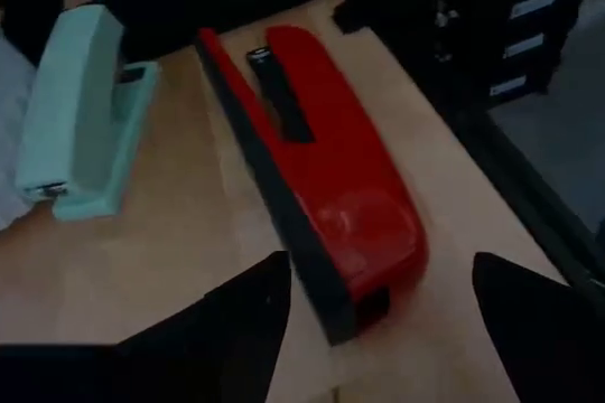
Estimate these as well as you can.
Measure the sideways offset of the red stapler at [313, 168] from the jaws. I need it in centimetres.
2.4 to the left
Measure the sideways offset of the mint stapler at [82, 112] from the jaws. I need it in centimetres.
14.5 to the left
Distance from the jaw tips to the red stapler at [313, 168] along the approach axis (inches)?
1.9
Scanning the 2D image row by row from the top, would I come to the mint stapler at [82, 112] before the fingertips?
yes
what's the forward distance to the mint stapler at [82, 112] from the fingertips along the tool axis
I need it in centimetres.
9.0
